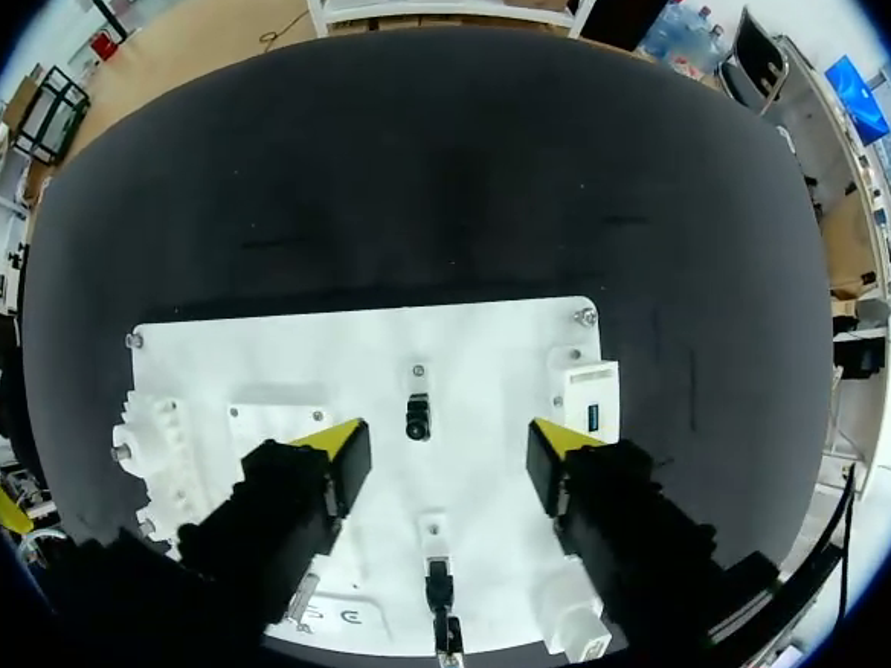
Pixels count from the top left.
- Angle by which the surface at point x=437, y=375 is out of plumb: 88 degrees
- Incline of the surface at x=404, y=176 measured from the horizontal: 0 degrees
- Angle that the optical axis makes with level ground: 87 degrees
